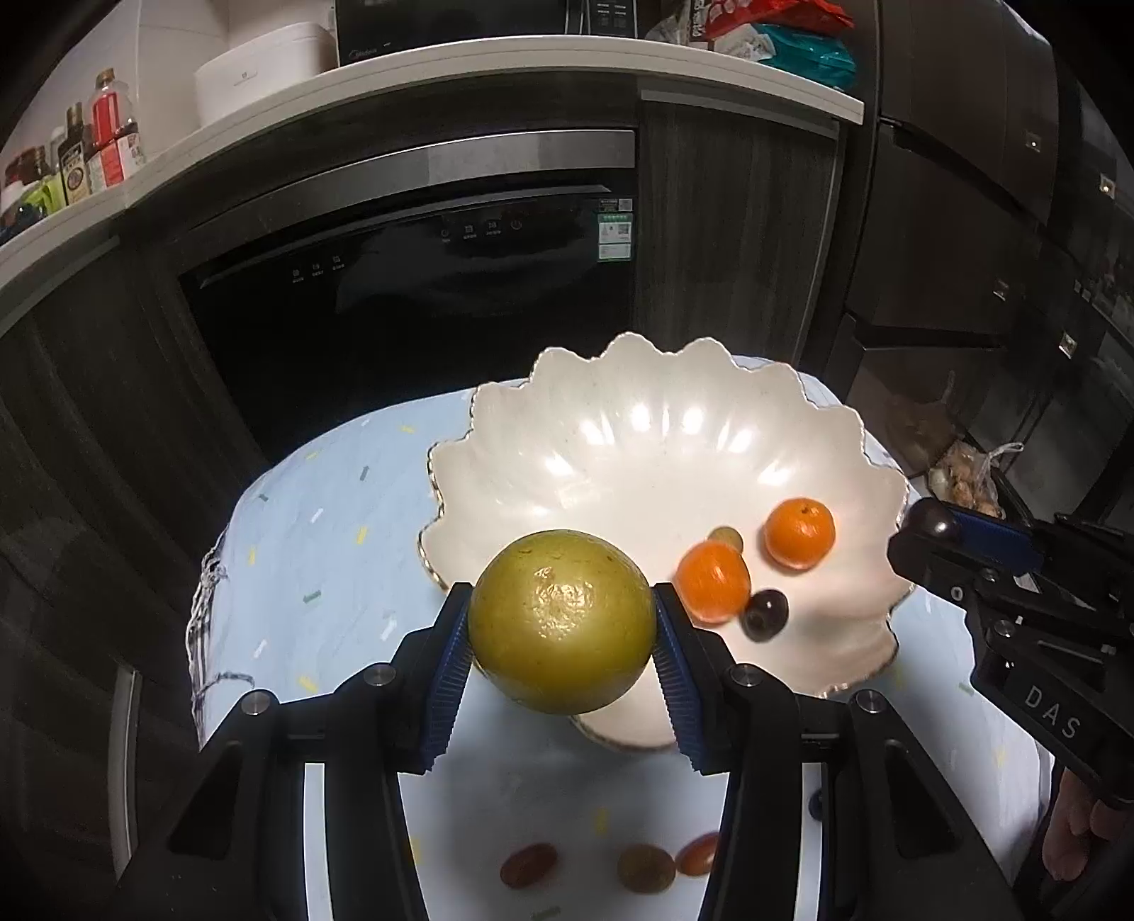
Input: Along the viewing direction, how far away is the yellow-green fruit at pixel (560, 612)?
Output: 8.6 centimeters
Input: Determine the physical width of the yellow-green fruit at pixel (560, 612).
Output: 4.2 centimeters
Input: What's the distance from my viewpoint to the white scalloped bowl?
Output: 31.8 centimeters
